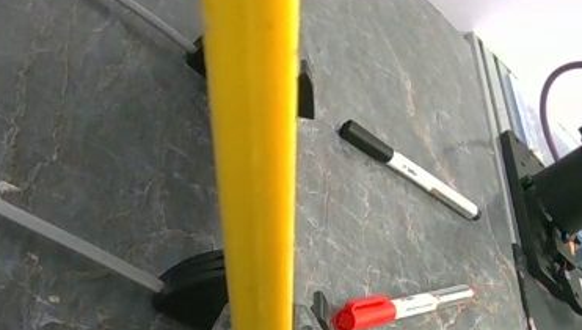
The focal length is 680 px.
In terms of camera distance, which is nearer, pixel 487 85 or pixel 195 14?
pixel 195 14

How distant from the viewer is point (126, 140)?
28.2 cm

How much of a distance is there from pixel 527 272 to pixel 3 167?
0.411 m

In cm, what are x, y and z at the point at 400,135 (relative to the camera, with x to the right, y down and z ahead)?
(7.8, -2.0, 49.5)

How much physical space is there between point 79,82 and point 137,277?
9.1cm

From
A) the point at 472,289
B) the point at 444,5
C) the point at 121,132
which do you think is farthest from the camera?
the point at 444,5

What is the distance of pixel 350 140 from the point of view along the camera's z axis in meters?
0.425

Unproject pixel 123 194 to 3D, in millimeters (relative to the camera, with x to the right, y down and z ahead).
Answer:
(-65, 12, 262)

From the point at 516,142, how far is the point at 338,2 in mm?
237

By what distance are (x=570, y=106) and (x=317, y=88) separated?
0.572 m

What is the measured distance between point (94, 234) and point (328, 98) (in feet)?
0.773

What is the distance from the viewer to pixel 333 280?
32.8 centimetres

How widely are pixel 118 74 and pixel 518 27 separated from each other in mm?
649

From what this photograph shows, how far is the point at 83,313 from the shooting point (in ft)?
0.715

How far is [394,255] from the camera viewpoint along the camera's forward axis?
0.387m

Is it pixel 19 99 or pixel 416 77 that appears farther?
pixel 416 77

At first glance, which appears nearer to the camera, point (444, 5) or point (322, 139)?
point (322, 139)

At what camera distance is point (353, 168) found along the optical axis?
413mm

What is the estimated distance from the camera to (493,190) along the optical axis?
572 mm

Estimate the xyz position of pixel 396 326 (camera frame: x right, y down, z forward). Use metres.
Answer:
(0.054, 0.083, 0.344)

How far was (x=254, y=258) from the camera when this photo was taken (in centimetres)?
6.5

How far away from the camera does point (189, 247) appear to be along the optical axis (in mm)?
272

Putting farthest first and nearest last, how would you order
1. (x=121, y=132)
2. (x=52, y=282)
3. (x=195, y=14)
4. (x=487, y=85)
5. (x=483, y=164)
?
(x=487, y=85), (x=483, y=164), (x=195, y=14), (x=121, y=132), (x=52, y=282)
